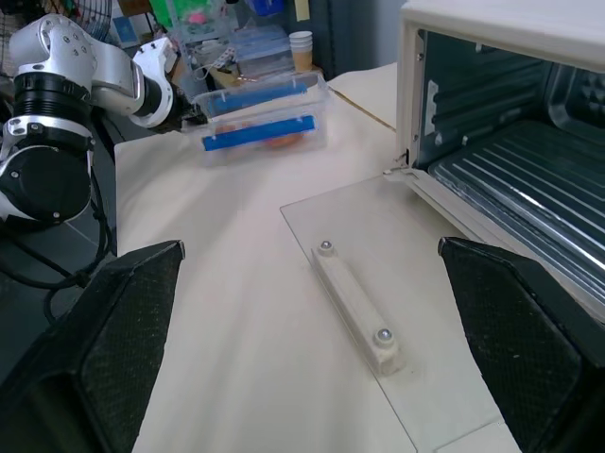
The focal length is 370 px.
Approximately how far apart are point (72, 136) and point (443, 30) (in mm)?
316

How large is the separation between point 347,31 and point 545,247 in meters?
0.862

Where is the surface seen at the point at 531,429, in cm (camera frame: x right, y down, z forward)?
(4.1, 3.6, 6.5)

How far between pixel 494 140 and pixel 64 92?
0.414 meters

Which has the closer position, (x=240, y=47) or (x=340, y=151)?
(x=340, y=151)

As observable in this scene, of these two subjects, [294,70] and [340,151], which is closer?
[340,151]

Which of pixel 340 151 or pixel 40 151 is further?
pixel 340 151

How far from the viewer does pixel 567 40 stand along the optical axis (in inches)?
7.95

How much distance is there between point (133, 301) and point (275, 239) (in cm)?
30.8

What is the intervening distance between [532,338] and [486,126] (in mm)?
365

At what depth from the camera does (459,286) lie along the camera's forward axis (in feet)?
0.306

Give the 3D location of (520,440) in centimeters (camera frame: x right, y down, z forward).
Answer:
(4.1, 4.0, 6.9)

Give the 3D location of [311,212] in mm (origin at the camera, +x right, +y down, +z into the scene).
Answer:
(15, -15, 401)

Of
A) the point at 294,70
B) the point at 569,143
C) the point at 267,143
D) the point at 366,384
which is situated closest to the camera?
the point at 366,384

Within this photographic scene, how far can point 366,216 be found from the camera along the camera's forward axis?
1.257ft

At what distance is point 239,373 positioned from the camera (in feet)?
0.910

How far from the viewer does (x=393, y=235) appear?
0.356 meters

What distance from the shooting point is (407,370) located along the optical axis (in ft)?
0.840

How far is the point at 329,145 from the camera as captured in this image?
0.505 m

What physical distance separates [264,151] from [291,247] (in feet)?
0.664

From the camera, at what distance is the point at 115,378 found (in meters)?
0.064

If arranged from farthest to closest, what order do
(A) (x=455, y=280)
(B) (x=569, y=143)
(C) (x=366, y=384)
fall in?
1. (B) (x=569, y=143)
2. (C) (x=366, y=384)
3. (A) (x=455, y=280)

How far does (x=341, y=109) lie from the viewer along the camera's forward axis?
1.922 ft
